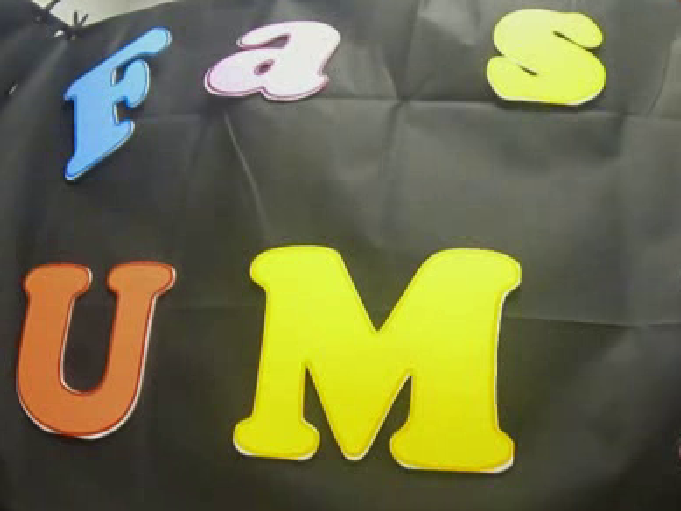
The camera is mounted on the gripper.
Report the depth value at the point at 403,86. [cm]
87.4 cm from the camera.
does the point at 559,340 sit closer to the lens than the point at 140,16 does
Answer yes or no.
Yes.
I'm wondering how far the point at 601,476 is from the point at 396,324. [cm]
It's about 33.2 cm.
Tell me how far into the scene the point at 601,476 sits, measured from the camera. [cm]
Close to 55.7 cm.
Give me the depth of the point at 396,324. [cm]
Depth: 69.6 cm.
